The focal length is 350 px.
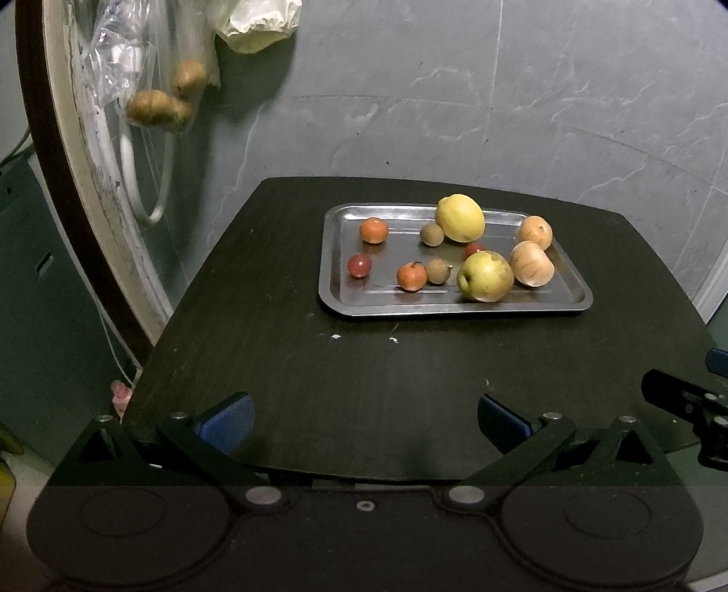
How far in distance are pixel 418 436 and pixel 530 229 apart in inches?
11.22

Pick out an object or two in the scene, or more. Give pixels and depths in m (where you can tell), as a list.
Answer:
- dark table [279, 363]: 0.274 m
- yellow lemon [459, 218]: 0.375 m
- green-yellow pear [484, 277]: 0.297 m
- steel tray [566, 302]: 0.334 m
- pale bag [260, 21]
- grey marbled wall [547, 109]: 0.436 m

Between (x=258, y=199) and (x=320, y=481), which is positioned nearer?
(x=320, y=481)

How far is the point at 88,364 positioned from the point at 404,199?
771mm

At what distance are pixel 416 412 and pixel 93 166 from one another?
57.5 cm

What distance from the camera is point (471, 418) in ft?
0.782

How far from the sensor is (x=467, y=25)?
1.207 ft

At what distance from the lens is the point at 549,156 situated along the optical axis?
1.601 ft

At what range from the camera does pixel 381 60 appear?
419mm

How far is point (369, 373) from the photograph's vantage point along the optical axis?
0.883ft

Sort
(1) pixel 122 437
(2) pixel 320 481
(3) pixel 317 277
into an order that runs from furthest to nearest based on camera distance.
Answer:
(3) pixel 317 277, (2) pixel 320 481, (1) pixel 122 437

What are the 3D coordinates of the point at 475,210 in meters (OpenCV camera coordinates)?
(0.127, -0.099, 0.377)

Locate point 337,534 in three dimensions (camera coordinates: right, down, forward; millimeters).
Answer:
(-4, 39, 47)

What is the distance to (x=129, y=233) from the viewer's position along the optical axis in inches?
20.50

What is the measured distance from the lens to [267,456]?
213 millimetres

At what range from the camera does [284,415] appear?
0.239 metres

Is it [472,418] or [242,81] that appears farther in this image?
[242,81]

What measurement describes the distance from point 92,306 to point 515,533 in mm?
849
